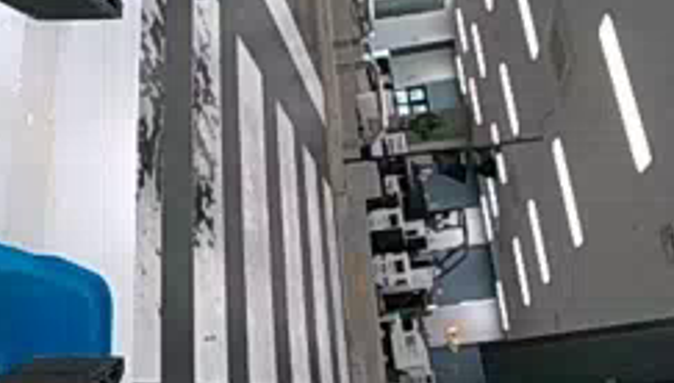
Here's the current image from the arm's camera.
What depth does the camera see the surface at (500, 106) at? The camera is separated from the surface at (500, 106) by 6.58 m.
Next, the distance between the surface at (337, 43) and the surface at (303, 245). From the surface at (337, 43) to the surface at (303, 245) it is 2.91 m.
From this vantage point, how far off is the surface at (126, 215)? The image puts the surface at (126, 215) at a depth of 0.66 m.
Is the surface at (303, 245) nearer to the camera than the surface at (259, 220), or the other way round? Between the surface at (259, 220) and the surface at (303, 245), the one more in the foreground is the surface at (259, 220).
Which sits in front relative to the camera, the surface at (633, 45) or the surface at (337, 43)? Of the surface at (337, 43) and the surface at (633, 45), the one nearer the lens is the surface at (633, 45).
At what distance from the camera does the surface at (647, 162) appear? The surface at (647, 162) has a depth from the camera of 4.33 m.
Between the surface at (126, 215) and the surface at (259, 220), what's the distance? The surface at (259, 220) lies at a distance from the surface at (126, 215) of about 3.28 m.
